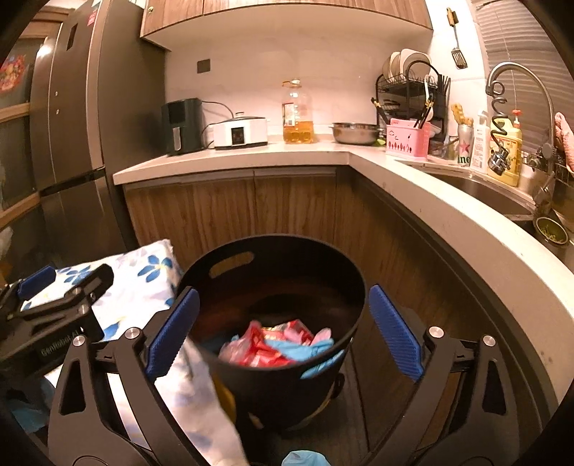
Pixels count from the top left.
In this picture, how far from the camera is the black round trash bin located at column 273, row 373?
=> 147mm
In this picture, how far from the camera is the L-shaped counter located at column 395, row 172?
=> 370mm
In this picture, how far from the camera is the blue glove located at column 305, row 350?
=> 252mm
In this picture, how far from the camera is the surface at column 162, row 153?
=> 1113mm
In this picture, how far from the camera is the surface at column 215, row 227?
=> 840mm
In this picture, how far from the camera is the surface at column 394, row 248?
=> 446mm
